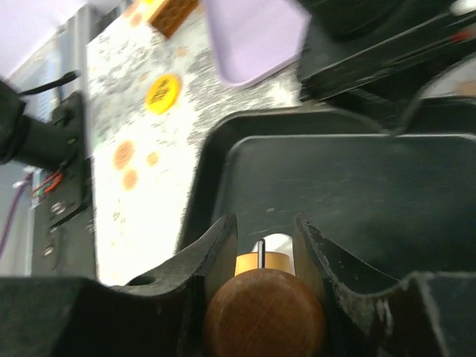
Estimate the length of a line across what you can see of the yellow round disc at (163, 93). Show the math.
True span ≈ 4.9 cm
Edges: (154, 112), (172, 75)
Span in pixels = √((172 − 154)² + (112 − 75)²) = 41 px
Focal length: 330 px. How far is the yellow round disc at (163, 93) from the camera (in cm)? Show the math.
Distance from the camera = focal length × true span / span in pixels = 330 × 4.9 / 41 = 39.4 cm
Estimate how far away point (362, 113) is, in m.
0.209
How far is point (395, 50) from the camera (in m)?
0.130
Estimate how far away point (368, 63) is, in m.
0.140
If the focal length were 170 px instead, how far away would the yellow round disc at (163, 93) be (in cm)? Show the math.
Distance from the camera = focal length × true span / span in pixels = 170 × 4.9 / 41 = 20.3 cm
